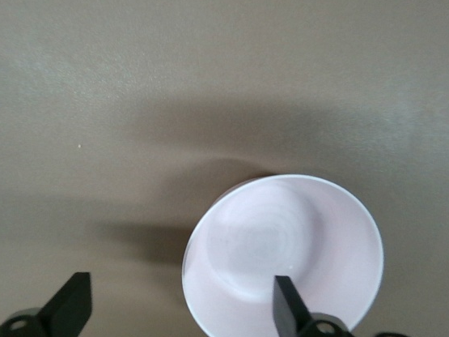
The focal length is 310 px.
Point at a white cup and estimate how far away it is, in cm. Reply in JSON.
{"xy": [295, 226], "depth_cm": 20.9}
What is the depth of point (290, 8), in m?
0.190
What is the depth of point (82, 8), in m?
0.184
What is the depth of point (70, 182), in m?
0.204
